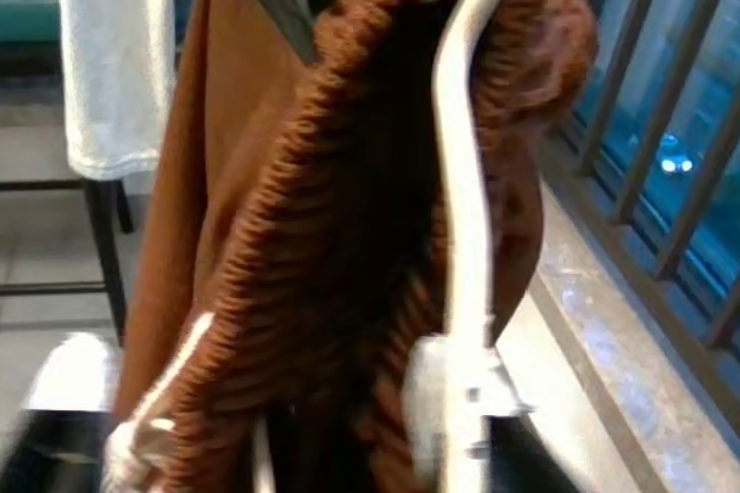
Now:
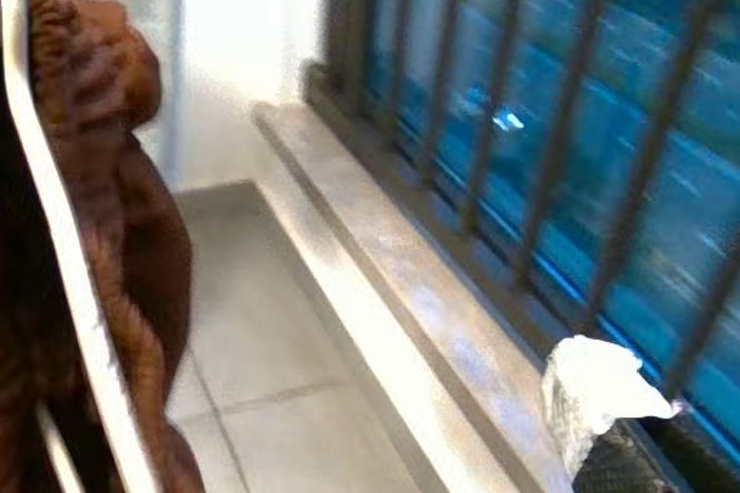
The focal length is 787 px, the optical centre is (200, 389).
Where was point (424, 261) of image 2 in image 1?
[606, 299]
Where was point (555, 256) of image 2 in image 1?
out of view
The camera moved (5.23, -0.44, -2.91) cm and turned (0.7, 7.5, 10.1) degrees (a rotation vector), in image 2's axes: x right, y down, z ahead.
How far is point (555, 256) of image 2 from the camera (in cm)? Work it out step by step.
In image 1: out of view, so can't triangulate
Depth by eye ~ 94.6 cm
